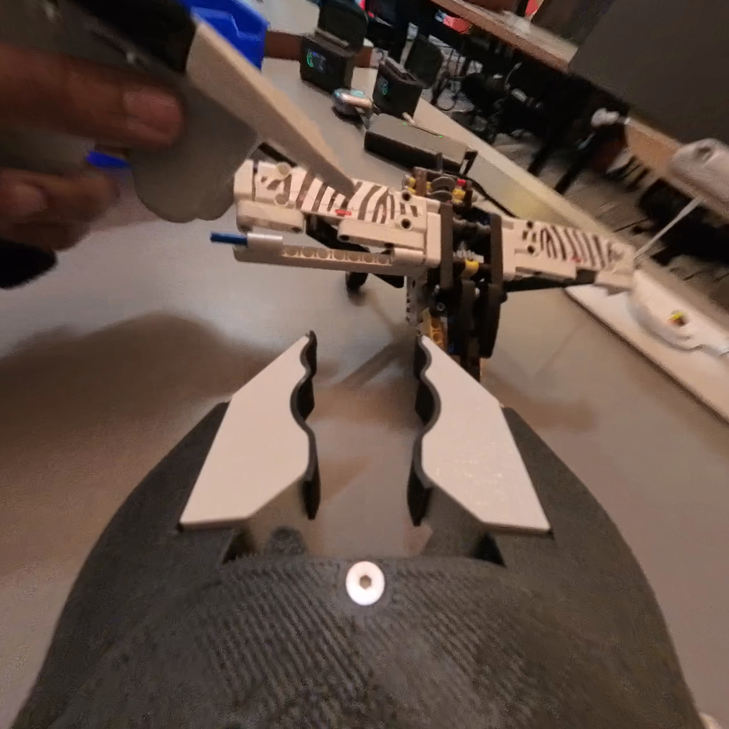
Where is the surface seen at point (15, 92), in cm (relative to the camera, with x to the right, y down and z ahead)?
(-9.8, -7.7, 9.0)

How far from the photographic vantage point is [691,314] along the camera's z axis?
0.382 meters

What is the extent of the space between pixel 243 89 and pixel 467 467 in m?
0.130

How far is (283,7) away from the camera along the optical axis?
61.5 centimetres

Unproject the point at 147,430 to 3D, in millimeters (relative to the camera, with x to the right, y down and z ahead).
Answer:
(-111, 33, 162)

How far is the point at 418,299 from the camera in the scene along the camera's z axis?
19.6cm

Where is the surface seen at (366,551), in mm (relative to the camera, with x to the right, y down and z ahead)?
(1, 93, 158)

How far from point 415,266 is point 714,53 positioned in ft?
0.961

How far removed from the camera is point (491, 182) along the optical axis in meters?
0.466

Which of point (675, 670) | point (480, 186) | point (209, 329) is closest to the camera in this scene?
point (675, 670)

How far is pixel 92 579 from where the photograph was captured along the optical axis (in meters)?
0.054

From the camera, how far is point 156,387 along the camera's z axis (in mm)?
176

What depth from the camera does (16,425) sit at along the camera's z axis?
5.85 inches

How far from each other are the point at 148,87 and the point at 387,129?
0.390 m

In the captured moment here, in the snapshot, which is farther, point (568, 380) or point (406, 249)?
point (568, 380)

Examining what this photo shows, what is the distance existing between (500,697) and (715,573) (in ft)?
0.923

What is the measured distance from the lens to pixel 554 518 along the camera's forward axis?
0.063 m

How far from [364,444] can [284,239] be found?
0.623ft

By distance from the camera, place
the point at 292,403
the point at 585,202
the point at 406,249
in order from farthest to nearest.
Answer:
the point at 585,202, the point at 406,249, the point at 292,403

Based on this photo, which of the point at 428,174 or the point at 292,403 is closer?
the point at 292,403

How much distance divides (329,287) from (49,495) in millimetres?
199

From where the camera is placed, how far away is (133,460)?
6.02 inches

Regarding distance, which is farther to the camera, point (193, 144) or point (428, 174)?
point (428, 174)
